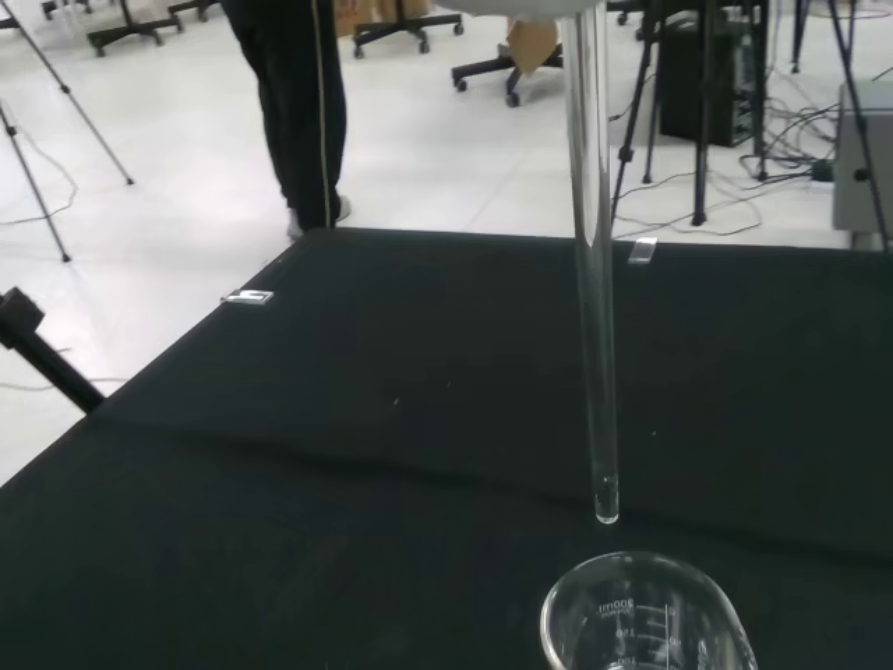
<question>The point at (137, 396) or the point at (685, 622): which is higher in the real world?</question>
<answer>the point at (685, 622)</answer>
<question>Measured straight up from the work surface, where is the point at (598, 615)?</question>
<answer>around 0.075 meters</answer>
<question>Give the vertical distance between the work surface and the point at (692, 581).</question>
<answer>around 0.094 meters</answer>
